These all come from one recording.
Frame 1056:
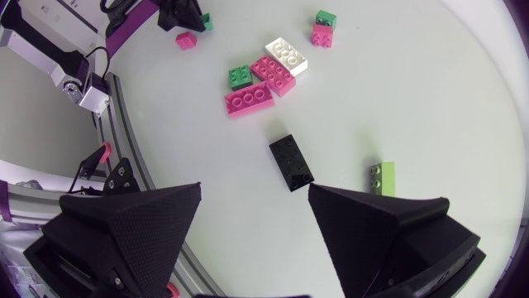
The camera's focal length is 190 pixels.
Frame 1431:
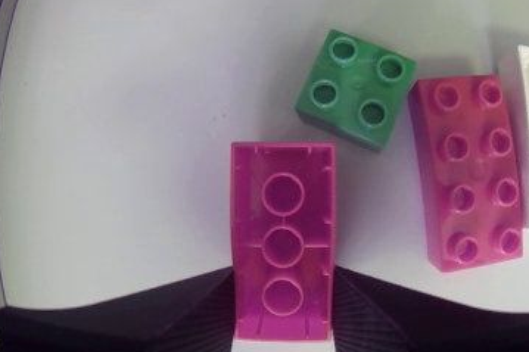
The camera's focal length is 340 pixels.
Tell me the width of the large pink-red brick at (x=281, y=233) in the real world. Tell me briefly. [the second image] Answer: To fit around the large pink-red brick at (x=281, y=233), the fingers should spread 33 mm.
